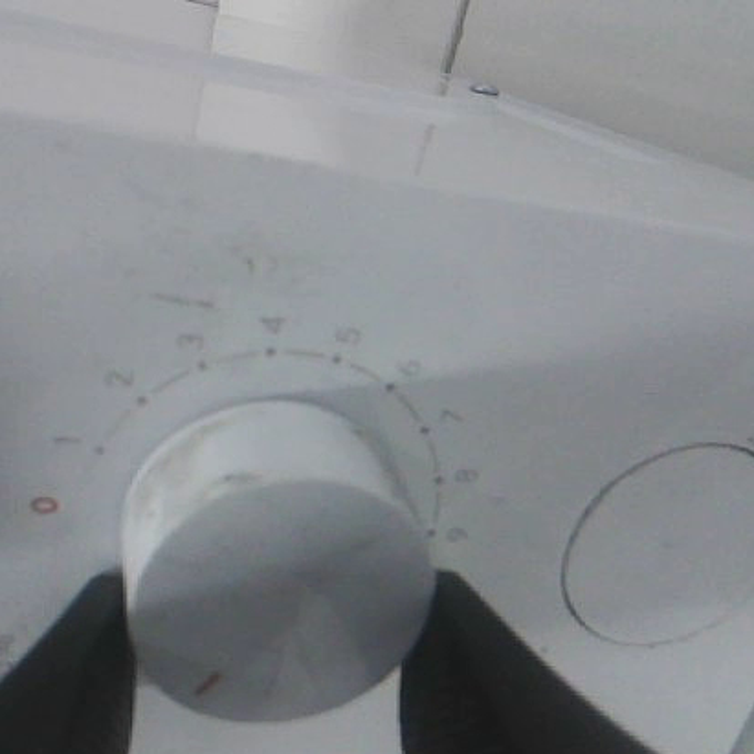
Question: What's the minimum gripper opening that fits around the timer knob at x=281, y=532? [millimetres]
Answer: Somewhere near 35 millimetres.

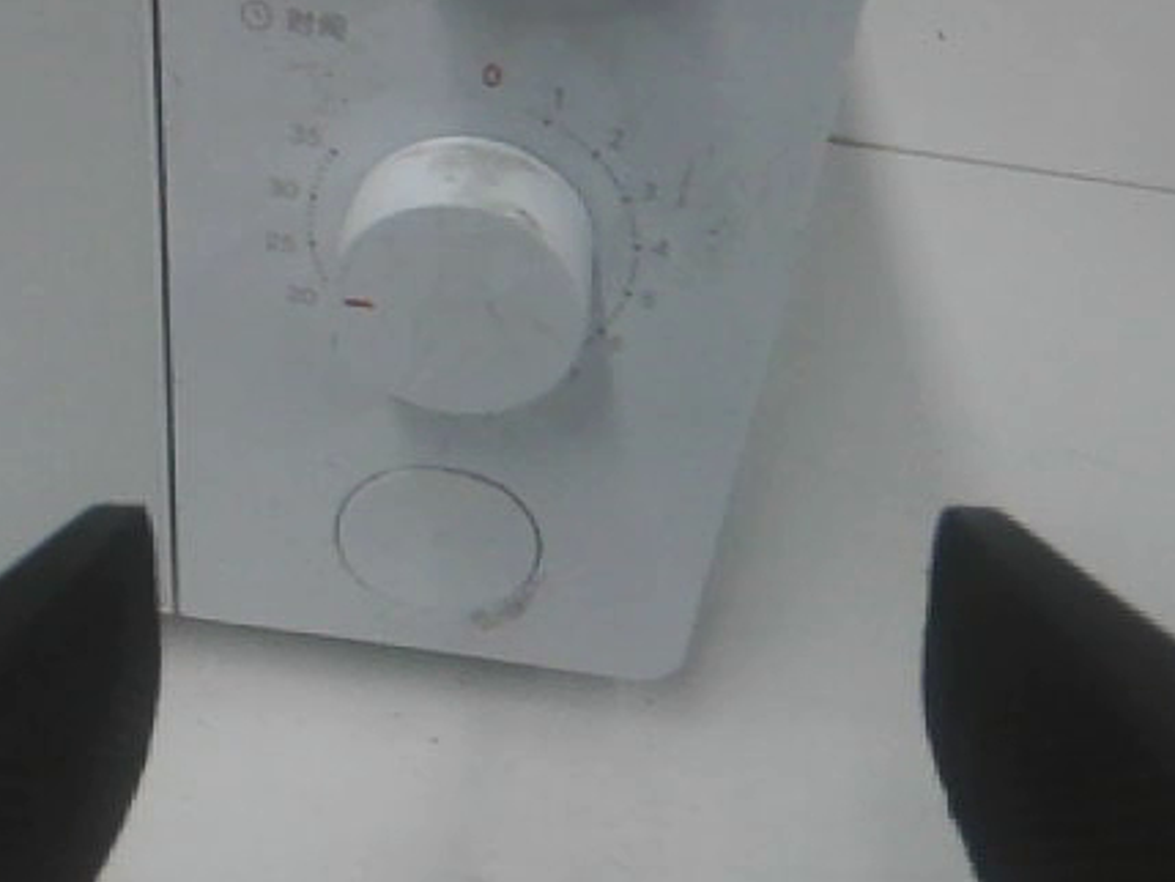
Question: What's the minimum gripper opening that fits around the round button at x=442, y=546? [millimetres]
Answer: Somewhere near 36 millimetres.

